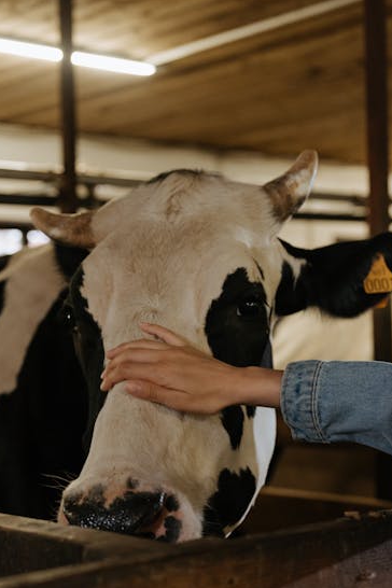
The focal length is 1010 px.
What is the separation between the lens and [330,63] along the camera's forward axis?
553cm

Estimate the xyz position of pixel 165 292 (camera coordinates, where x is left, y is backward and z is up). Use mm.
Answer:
(54, -1785, 3)

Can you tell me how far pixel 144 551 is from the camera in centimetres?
79

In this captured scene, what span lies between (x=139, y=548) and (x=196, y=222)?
1160mm

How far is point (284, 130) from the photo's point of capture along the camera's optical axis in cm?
768

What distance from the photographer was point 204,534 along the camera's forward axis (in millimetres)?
1619

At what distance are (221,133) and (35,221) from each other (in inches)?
231

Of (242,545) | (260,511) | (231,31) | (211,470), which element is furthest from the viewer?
(231,31)

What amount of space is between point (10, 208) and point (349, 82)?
3.57m

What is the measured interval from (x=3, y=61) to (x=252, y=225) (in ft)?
12.1

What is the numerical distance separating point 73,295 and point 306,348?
142 inches

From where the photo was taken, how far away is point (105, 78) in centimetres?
578

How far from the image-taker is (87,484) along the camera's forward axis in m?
1.48

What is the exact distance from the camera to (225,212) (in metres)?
1.99

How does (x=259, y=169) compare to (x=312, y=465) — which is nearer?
(x=312, y=465)

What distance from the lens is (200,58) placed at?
211 inches

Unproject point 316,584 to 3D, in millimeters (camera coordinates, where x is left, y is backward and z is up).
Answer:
(-105, -872, -254)

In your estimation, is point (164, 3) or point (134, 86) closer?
point (164, 3)

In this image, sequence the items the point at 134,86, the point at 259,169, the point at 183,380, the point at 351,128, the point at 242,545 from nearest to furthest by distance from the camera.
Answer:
the point at 242,545, the point at 183,380, the point at 134,86, the point at 351,128, the point at 259,169

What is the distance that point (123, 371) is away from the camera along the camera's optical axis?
59.7 inches

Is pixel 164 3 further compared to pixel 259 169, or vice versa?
pixel 259 169

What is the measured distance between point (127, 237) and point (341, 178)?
8496 mm

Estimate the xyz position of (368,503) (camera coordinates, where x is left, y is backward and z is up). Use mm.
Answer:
(-577, -3334, -699)
